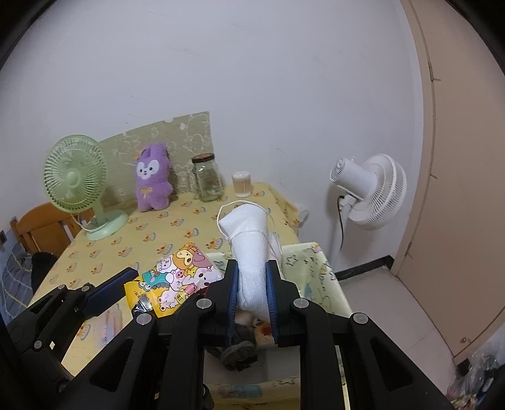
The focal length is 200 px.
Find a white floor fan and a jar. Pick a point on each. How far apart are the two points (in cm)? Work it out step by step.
White floor fan: pixel (374, 185), depth ≈ 55.2 cm
Jar: pixel (209, 188), depth ≈ 57.6 cm
Gap across the image ≈ 53.9 cm
Depth gap = 57.6 - 55.2 = 2.4 cm
Total distance = √(gap across the image² + depth gap²) = √(53.9² + 2.4²) = 54.0 cm
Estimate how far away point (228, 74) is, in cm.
51.1
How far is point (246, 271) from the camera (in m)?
0.11
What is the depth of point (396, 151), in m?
0.70
